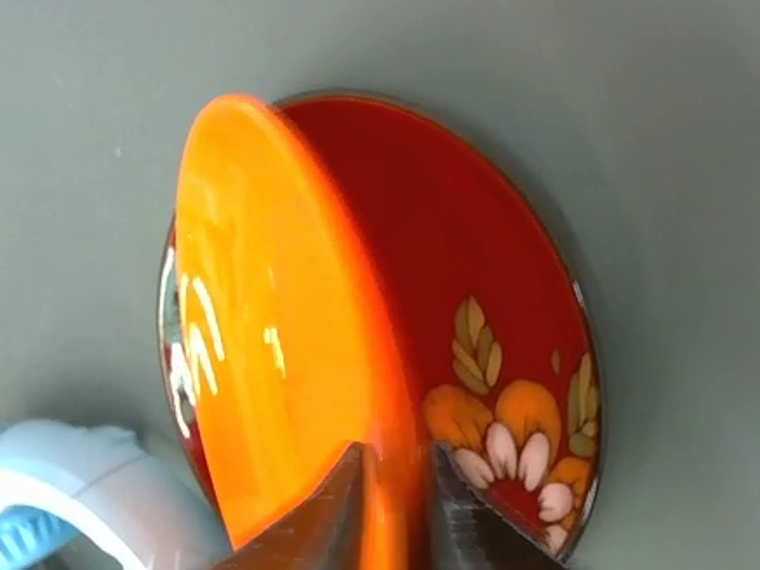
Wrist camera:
Q: How far forward until the jaws are level with the orange plate seen at (289, 346)? Use a full sentence.
A: The gripper's remaining advance to be level with the orange plate seen at (289, 346) is 4.2 cm.
Q: distance left right from fingers to the orange plate seen at (289, 346)? Use a full sentence.
A: The lateral move that lines the hand up with the orange plate seen at (289, 346) is 3.0 cm left.
